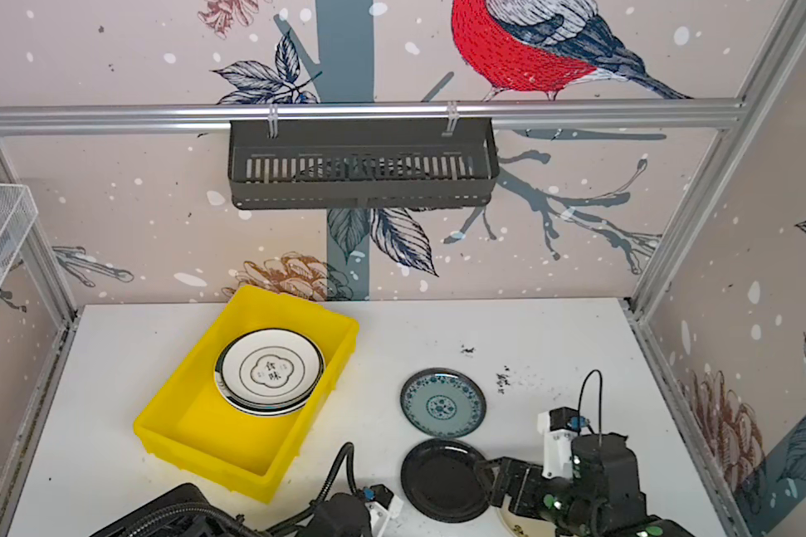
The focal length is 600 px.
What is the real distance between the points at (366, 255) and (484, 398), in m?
0.37
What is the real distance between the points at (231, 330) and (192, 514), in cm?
61.1
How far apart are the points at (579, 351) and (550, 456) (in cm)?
48.7
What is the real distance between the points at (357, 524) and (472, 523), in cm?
27.9
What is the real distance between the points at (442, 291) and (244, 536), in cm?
82.3
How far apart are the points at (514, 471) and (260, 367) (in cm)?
51.0
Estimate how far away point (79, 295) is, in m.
1.27
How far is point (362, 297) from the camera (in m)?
1.29
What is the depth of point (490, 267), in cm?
124.2
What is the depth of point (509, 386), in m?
1.13
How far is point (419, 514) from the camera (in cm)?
94.0
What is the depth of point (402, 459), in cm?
100.2
